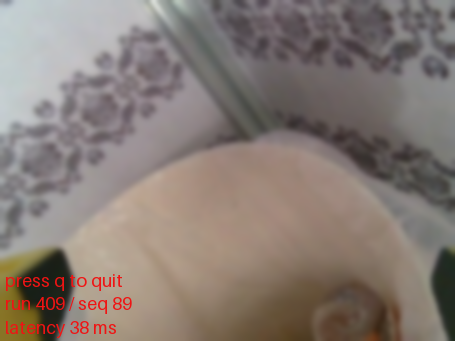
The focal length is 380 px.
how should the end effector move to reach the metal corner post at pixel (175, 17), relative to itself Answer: Left: 6.1 centimeters / up: 1.9 centimeters / forward: 24.4 centimeters.
